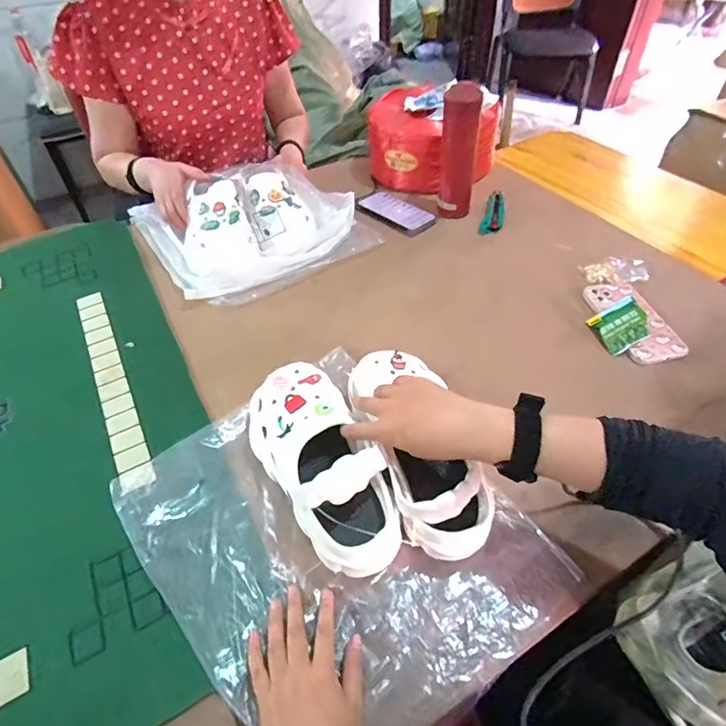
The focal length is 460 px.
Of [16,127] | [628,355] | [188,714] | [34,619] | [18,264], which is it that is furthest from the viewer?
[16,127]

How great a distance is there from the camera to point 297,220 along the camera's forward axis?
2.600ft

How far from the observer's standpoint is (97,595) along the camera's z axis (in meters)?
0.46

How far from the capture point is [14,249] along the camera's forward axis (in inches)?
33.28

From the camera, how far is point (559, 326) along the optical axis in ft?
2.20

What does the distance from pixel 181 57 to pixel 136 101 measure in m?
0.12

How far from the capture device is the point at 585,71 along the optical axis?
86.27 inches

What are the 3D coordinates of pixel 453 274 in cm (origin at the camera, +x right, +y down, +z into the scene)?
(15.2, -14.9, 77.3)

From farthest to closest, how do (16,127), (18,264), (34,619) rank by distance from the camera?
(16,127) > (18,264) > (34,619)

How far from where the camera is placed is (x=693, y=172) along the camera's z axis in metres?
1.56

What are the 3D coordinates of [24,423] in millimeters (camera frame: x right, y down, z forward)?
(-440, 79, 602)

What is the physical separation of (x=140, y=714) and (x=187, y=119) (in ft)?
3.09

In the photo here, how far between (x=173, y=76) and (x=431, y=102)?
0.49m

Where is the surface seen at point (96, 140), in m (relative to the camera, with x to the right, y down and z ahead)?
(-0.531, -0.443, 0.920)

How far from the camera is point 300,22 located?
172.8cm

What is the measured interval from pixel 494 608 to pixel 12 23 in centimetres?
242.9

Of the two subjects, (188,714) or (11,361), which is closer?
(188,714)

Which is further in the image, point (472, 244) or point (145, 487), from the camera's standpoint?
point (472, 244)

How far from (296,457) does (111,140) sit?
0.82 m

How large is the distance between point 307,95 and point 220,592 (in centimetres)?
174.6

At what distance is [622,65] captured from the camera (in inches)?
83.21

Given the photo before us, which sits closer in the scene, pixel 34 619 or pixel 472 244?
pixel 34 619

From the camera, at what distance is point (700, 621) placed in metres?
0.69
